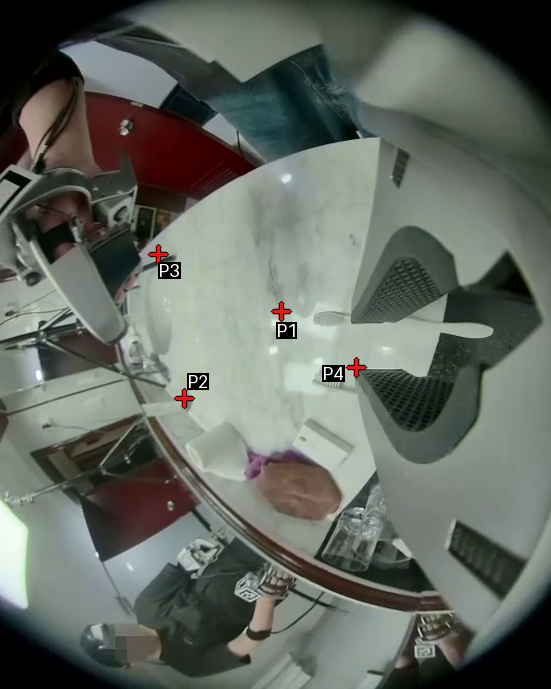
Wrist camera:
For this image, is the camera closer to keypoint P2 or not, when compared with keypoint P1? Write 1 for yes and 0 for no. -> 0
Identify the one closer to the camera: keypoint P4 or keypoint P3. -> keypoint P4
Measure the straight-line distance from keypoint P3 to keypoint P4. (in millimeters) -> 619
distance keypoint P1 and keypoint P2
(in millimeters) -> 485
